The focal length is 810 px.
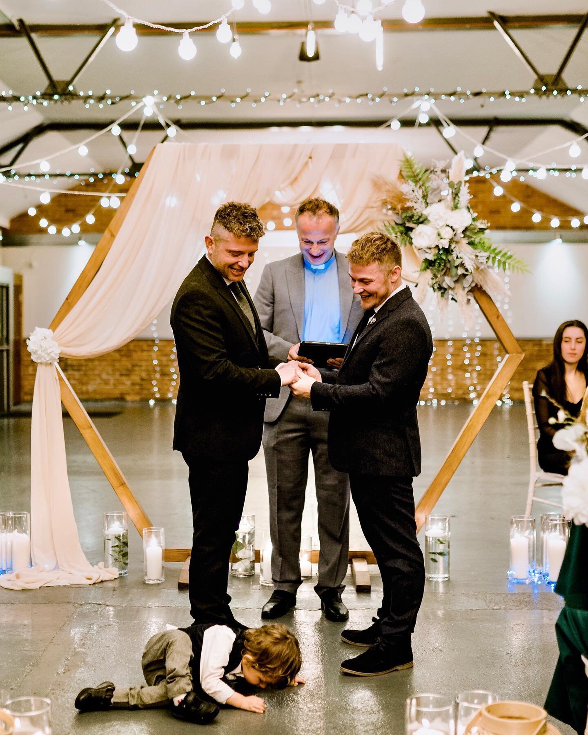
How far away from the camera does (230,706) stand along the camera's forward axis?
279 cm

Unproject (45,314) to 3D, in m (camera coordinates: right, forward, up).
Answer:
(-4.31, 14.09, 0.93)

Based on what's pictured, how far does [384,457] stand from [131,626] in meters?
1.41

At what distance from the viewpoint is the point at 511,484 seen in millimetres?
7027

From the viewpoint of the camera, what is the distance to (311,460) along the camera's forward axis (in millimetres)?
9016

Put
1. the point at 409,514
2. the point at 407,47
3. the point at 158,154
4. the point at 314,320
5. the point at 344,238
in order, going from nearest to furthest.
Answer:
1. the point at 409,514
2. the point at 314,320
3. the point at 158,154
4. the point at 407,47
5. the point at 344,238

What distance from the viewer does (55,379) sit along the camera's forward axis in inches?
177

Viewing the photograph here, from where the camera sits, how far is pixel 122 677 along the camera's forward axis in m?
3.00

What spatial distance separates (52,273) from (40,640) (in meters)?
11.5

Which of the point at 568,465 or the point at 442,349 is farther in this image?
the point at 442,349

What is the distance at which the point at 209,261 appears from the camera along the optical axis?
314 cm

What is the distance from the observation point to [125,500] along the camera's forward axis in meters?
4.55

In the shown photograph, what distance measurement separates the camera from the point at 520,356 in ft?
14.6

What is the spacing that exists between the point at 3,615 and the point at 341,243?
9310mm

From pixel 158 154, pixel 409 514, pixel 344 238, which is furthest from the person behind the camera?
pixel 344 238

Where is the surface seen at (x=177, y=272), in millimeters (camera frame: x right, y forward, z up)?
(-668, 4668, 546)

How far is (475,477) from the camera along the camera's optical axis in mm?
7402

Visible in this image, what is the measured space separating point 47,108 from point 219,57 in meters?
2.74

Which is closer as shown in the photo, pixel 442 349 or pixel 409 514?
pixel 409 514

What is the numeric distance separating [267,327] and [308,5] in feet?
14.6

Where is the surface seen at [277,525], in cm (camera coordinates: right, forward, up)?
(-8, 379, -74)

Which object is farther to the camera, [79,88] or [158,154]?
[79,88]

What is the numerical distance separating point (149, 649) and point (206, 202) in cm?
259
